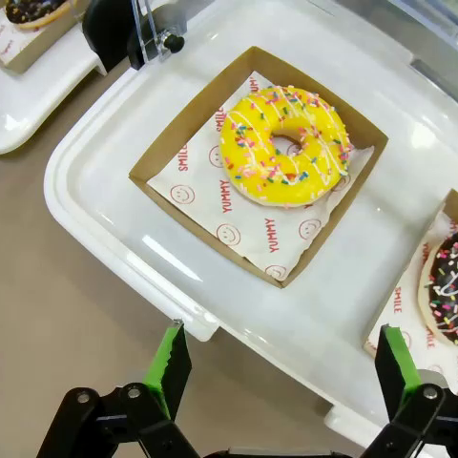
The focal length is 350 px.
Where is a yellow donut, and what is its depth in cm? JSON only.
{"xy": [271, 176], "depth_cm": 22.4}
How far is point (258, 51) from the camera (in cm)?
24.4
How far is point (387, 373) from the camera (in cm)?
12.6
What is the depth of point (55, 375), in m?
0.222
